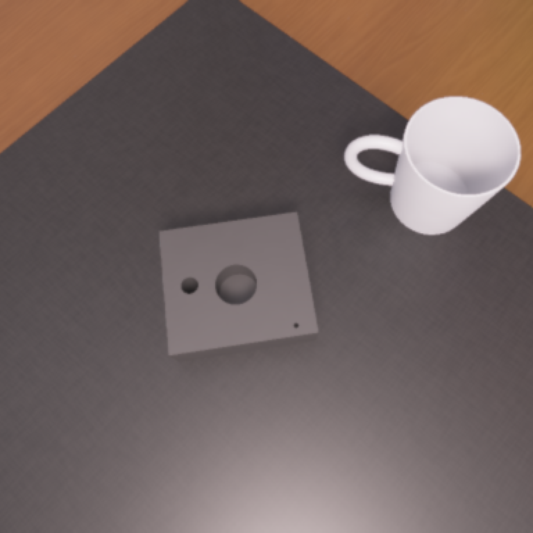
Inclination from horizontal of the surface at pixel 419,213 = 85 degrees
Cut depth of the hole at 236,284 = 2.6 centimetres
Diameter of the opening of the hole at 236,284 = 3.3 centimetres
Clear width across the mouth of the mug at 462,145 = 8.4 centimetres
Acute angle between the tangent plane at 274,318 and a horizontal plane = 0 degrees
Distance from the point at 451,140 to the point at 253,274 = 20.9 centimetres
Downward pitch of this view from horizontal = 71 degrees
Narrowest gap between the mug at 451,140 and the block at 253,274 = 6.1 centimetres
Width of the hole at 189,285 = 1.4 centimetres
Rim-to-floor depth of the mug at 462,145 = 8.3 centimetres
